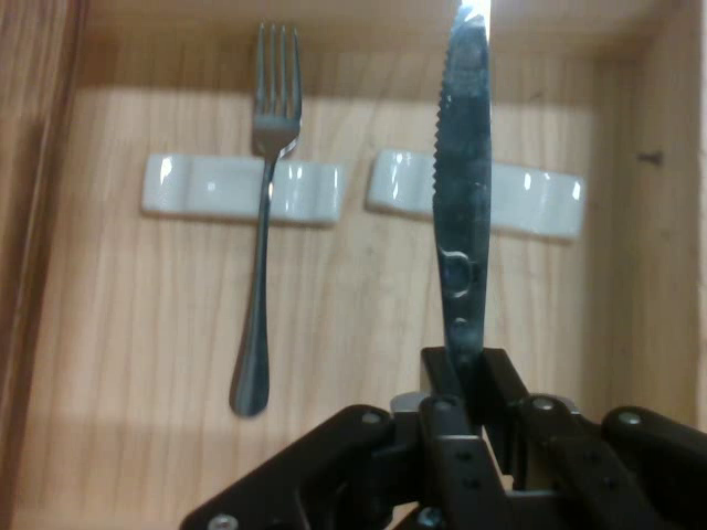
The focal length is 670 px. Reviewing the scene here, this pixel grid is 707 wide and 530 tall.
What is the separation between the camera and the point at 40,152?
28.9 cm

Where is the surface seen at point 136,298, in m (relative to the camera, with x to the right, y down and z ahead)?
(-0.126, 0.020, 0.388)

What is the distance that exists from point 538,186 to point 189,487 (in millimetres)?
253

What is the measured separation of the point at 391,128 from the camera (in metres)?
0.390

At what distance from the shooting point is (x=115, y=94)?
1.347ft

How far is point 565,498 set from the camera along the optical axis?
0.109m

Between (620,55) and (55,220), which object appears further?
(620,55)

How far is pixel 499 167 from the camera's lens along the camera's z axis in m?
0.374

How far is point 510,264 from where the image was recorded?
1.212 feet

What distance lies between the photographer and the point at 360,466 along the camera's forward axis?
0.128 m

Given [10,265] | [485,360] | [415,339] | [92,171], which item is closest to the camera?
[485,360]

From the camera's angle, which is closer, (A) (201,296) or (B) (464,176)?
(B) (464,176)

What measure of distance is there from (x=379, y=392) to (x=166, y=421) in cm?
12.0

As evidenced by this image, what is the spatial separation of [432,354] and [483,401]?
18 millimetres

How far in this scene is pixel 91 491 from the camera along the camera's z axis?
371mm

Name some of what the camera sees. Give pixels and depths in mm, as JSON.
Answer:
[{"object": "fork", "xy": [263, 220], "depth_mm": 381}, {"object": "steel table knife", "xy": [463, 232], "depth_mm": 176}]

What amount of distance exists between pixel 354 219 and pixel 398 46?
107 mm

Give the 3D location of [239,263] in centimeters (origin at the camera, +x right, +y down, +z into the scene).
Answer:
(-6.6, 0.0, 38.5)
